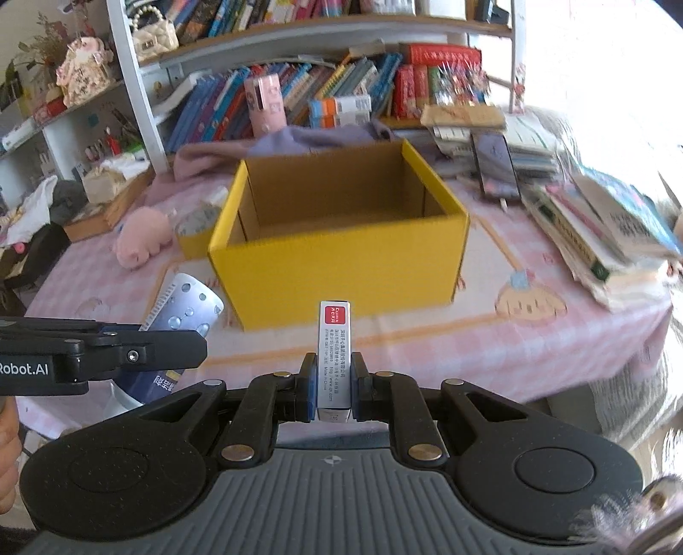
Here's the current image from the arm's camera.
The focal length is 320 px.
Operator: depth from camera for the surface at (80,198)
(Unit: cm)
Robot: 67.5 centimetres.
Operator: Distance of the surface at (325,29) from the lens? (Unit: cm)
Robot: I'd estimate 60.0 centimetres.
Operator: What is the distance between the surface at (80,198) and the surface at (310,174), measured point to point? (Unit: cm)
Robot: About 72.6 centimetres, straight-line.
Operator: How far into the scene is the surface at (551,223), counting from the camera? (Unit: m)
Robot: The surface at (551,223) sits about 0.430 metres away.
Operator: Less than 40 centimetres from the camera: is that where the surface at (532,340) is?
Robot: yes
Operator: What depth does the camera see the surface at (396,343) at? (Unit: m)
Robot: Depth: 0.324 metres.
